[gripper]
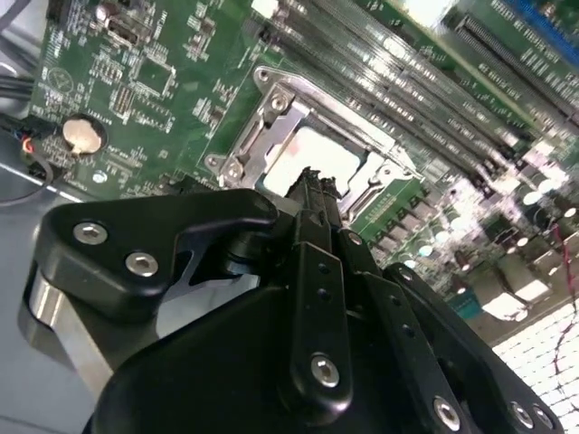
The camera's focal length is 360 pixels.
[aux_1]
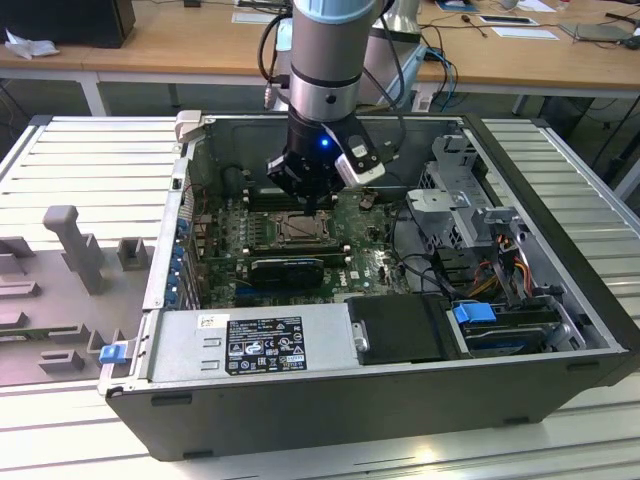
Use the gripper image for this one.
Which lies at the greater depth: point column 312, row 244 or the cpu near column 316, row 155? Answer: cpu near column 316, row 155
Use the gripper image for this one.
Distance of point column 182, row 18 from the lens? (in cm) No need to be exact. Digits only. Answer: 16
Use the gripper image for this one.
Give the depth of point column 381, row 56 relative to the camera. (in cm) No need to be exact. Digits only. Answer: 16
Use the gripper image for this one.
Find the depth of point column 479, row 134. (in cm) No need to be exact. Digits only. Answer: 18
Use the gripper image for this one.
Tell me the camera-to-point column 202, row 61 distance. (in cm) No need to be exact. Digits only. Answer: 17
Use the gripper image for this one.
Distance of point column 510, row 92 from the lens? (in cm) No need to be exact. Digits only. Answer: 17
